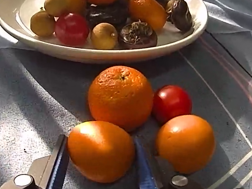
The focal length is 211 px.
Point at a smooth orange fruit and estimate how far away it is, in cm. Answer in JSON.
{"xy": [101, 150], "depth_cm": 10.3}
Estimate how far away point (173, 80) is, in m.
0.184
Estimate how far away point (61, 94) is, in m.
0.162
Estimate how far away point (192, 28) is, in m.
0.212
